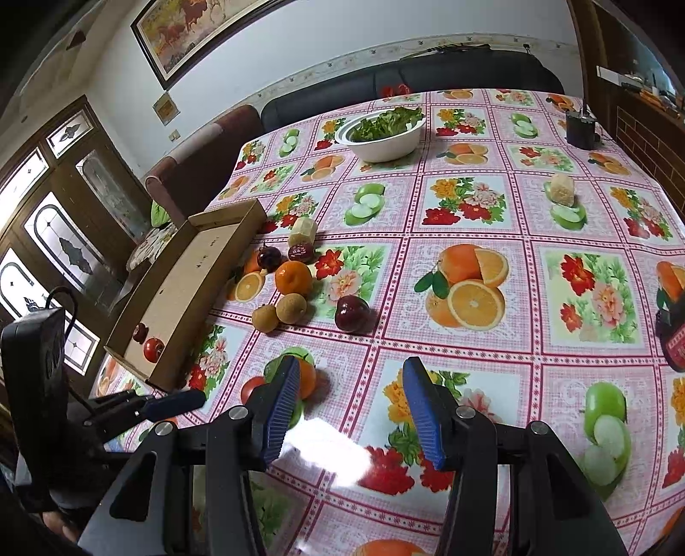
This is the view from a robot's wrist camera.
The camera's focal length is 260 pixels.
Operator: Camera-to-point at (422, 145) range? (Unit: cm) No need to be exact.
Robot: Around 38 cm.
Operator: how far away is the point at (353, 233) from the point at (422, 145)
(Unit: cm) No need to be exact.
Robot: ~23 cm
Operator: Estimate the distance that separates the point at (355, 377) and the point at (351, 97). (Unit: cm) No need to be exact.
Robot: 154 cm or so.
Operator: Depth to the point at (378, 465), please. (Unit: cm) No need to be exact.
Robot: Somewhere near 14 cm.
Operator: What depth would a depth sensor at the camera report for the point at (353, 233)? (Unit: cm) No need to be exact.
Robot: Somewhere near 29 cm.
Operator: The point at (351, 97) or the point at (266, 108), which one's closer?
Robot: The closer one is the point at (351, 97).
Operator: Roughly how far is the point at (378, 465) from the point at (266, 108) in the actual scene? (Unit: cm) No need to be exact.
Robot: I get 194 cm.
